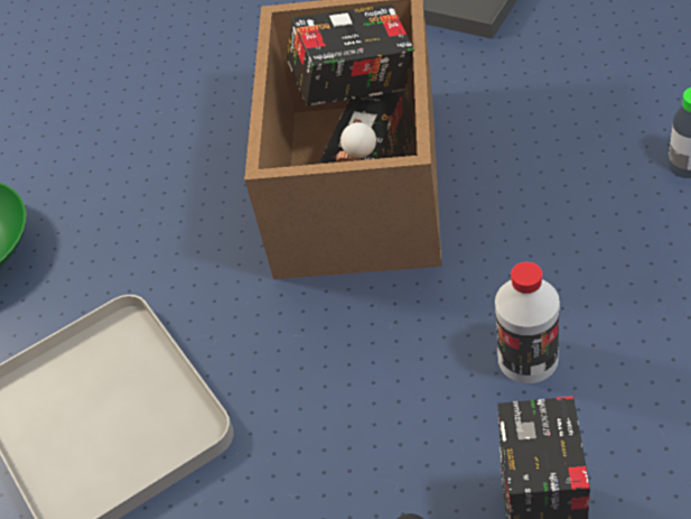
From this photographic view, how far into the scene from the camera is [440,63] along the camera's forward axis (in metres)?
1.553

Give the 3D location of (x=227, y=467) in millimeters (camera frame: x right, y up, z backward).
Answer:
(-123, -218, -1182)

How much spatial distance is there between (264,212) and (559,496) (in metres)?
0.474

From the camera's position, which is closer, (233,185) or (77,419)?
(77,419)

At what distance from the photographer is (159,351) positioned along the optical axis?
1.291m

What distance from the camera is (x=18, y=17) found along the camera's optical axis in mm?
1756

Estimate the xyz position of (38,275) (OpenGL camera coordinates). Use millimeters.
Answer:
(-379, -19, -1397)

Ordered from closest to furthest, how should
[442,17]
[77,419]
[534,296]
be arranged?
[534,296] → [77,419] → [442,17]

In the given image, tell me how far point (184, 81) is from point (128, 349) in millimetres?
467

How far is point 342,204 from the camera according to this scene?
124.1 centimetres

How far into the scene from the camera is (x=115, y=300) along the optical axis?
1.327m

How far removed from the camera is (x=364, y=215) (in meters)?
1.254

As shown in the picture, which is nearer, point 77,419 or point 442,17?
point 77,419

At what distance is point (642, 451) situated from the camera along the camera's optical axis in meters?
1.130

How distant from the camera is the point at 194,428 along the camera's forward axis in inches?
47.87

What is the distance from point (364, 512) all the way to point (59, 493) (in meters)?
0.325

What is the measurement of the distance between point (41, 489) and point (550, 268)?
612 millimetres
